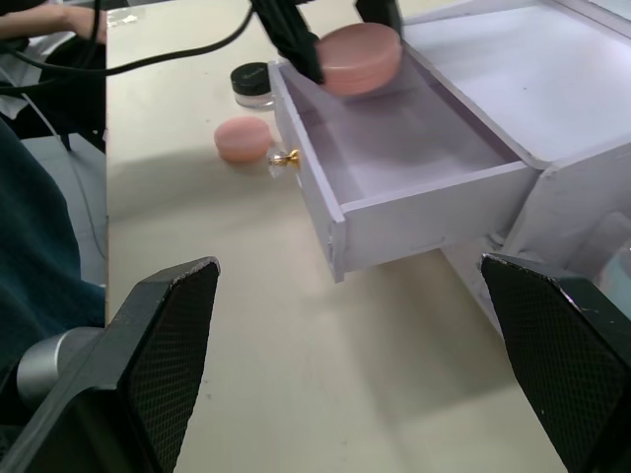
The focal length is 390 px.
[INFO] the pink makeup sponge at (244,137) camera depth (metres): 0.36
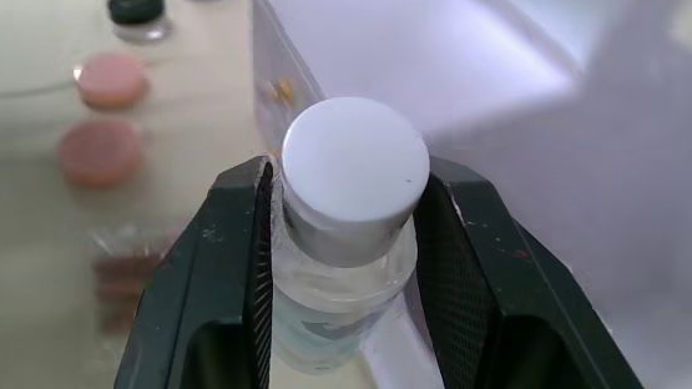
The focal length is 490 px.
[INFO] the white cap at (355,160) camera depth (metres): 0.08
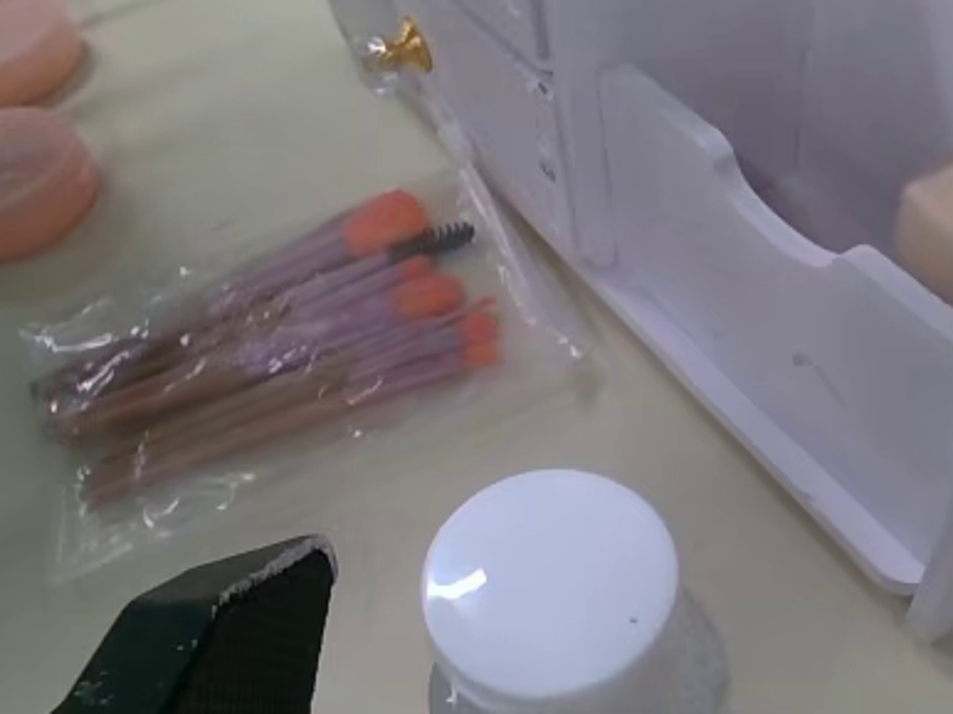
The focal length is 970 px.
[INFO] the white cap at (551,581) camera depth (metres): 0.08
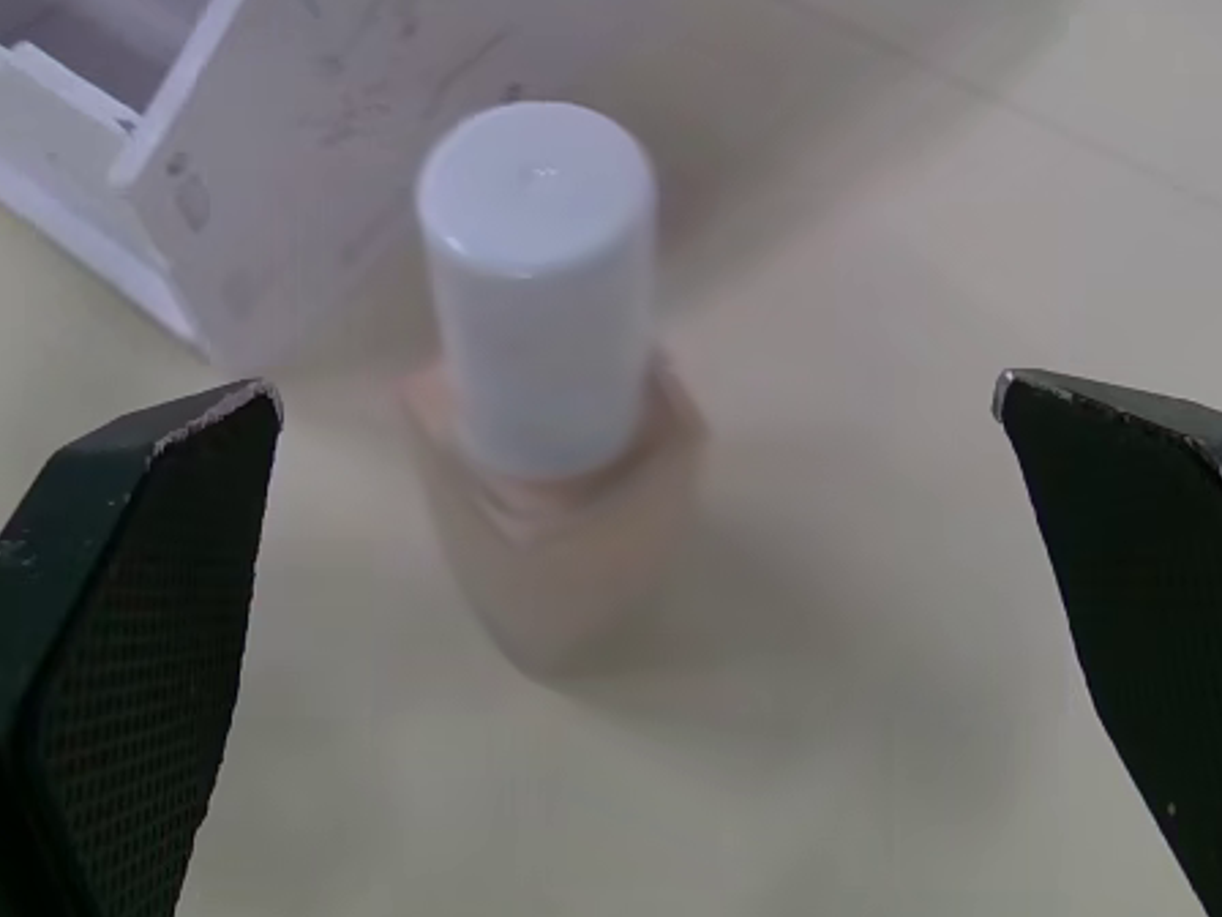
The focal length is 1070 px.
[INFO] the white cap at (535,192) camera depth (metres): 0.11
